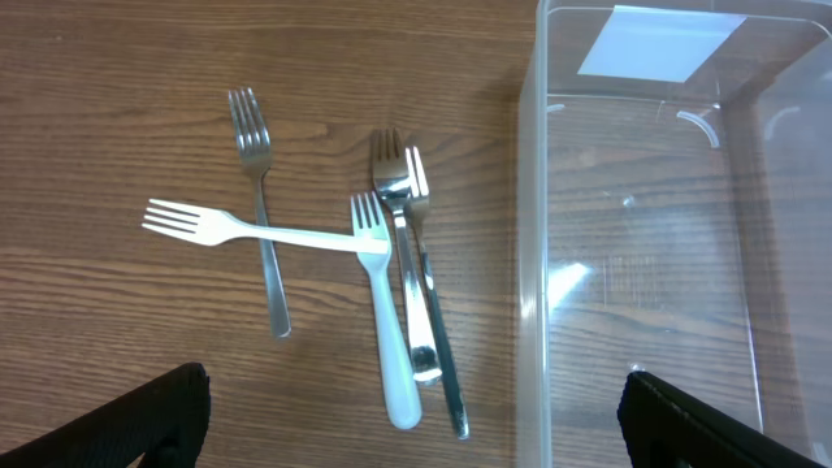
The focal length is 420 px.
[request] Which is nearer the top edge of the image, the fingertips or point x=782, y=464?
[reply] The fingertips are nearer the top of the image than point x=782, y=464.
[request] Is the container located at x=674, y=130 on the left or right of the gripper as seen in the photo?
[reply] I'd say right.
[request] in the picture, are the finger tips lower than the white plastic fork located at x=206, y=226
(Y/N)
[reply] Y.
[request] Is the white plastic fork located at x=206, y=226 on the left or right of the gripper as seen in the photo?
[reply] I'd say left.
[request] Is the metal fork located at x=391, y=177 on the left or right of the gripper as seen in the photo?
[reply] I'd say left.
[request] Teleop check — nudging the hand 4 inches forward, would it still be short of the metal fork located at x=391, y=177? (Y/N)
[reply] Y
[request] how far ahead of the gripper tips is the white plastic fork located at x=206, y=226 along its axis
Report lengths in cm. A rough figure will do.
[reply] Estimated 21 centimetres.
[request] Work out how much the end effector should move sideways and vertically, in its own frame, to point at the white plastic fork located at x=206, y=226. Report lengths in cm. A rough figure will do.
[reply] The gripper should go 15 centimetres left and 6 centimetres down.
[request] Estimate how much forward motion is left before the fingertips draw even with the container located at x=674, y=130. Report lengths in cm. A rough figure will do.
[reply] I'd say 26 centimetres.
